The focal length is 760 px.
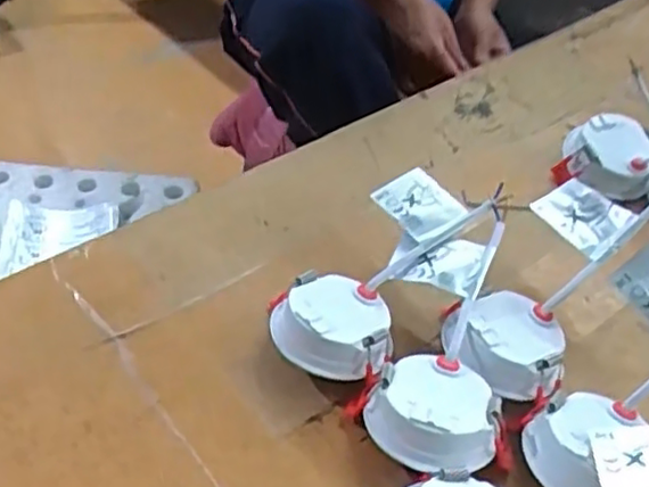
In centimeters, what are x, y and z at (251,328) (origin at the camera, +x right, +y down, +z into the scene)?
(-4.4, 5.1, 45.7)

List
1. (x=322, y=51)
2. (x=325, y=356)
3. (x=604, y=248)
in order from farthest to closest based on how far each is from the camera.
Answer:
(x=322, y=51)
(x=604, y=248)
(x=325, y=356)

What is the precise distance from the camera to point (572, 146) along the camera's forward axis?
1.918ft

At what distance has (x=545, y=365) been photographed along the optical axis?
418mm

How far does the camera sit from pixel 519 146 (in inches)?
24.33

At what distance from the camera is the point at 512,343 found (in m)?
0.426

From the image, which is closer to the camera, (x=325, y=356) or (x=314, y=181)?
(x=325, y=356)

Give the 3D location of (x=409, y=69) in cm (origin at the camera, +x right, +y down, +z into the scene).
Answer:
(9.2, -18.8, 82.0)

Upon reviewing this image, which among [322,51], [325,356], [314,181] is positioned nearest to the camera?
[325,356]

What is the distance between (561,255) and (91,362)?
12.47 inches

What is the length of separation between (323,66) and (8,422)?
46.3cm

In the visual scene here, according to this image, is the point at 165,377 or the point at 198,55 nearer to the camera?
the point at 165,377

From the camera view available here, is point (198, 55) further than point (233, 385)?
Yes

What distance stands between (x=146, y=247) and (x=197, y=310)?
0.209 feet

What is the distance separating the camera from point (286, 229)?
526mm

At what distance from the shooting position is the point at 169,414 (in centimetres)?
41.2

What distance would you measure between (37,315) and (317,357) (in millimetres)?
175

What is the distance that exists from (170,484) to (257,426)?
5.6 cm

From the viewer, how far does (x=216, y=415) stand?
0.415 meters

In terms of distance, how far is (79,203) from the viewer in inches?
40.97

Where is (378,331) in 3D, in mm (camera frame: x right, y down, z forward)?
(30, 50, 426)

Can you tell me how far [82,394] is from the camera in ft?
1.376
